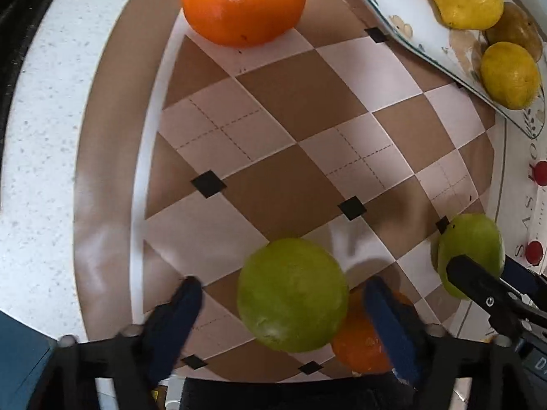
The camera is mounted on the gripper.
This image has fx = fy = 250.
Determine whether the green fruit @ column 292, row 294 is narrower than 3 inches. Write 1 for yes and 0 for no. 1
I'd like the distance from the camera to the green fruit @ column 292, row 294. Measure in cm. about 9.4 centimetres
